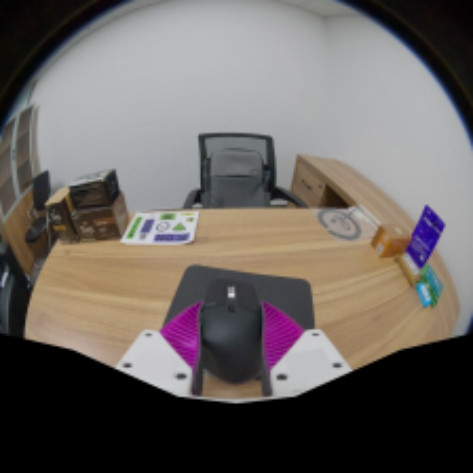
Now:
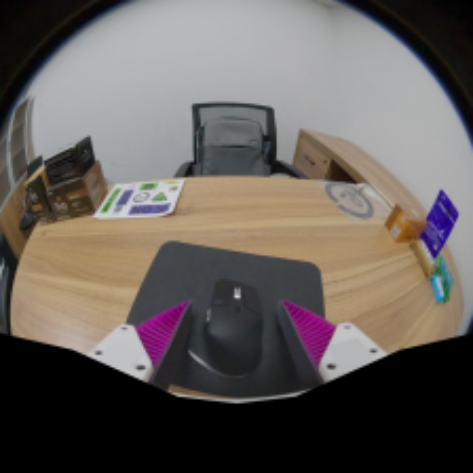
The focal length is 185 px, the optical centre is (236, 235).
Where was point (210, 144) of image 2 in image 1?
[216, 174]
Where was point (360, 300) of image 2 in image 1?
[343, 307]
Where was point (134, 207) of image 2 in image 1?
[157, 235]
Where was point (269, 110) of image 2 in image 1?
[268, 140]
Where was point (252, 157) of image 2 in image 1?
[254, 186]
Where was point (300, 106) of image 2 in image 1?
[298, 131]
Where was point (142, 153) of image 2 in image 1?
[148, 176]
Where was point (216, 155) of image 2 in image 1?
[222, 184]
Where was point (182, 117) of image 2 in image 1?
[187, 143]
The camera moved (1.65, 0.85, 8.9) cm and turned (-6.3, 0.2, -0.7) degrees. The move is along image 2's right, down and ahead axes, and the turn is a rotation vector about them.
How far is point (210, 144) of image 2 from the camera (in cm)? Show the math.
Match in image 1: (216, 174)
Lens distortion: too large to triangulate
Depth by eye ≈ 71.6 cm
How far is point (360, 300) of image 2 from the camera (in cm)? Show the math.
Match in image 1: (343, 307)
Lens distortion: too large to triangulate
Depth by eye ≈ 23.1 cm
